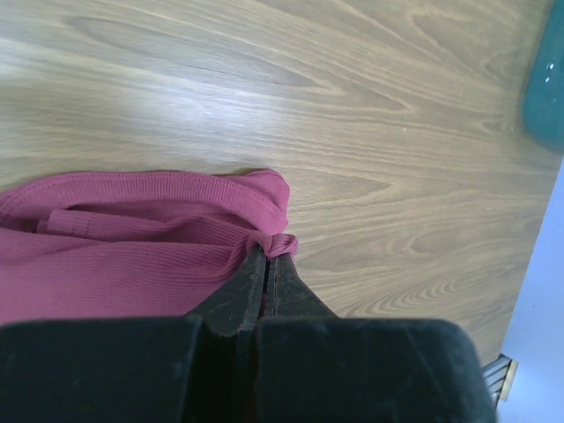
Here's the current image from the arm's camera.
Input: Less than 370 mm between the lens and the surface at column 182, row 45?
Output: Yes
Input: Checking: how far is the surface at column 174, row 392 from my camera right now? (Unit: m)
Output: 0.032 m
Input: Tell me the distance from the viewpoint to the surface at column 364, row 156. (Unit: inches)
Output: 11.9 in
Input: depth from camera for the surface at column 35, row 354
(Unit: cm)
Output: 3.2 cm
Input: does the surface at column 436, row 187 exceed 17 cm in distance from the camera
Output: Yes
